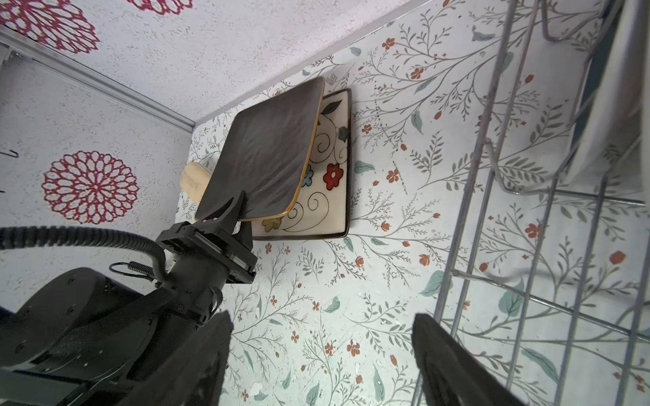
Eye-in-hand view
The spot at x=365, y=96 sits 34.2 centimetres from the camera.
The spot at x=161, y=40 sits 46.1 centimetres from the camera.
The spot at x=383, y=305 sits 26.1 centimetres from the camera.
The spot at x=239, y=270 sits 26.4 centimetres from the camera.
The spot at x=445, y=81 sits 27.6 centimetres from the camera.
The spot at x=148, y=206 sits 65.2 centimetres from the camera.
